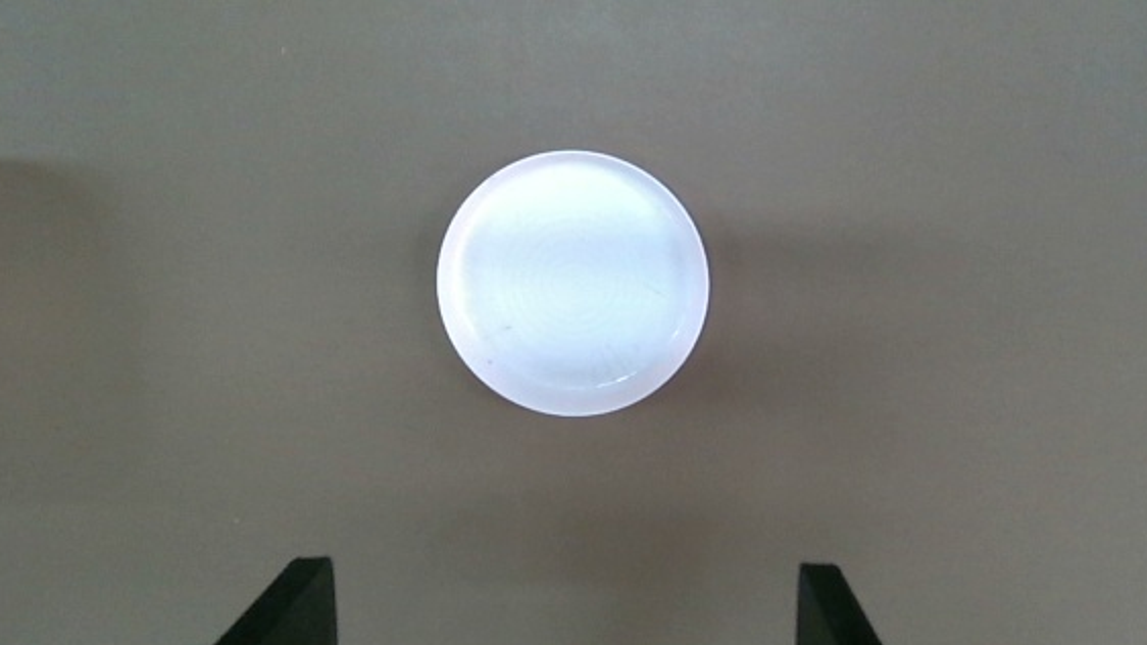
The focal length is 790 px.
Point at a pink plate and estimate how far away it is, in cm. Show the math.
Position in the image: (574, 282)
Opposite edges: (477, 187), (668, 378)
Size in the image = √((668 - 477)² + (378 - 187)²) = 270 px
Real size ≈ 18.3 cm
Depth = focal length × real size / size in the image = 790 × 18.3 / 270 = 53.5 cm
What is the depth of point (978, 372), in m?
0.563
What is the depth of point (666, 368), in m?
0.547
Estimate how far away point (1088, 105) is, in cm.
52.3
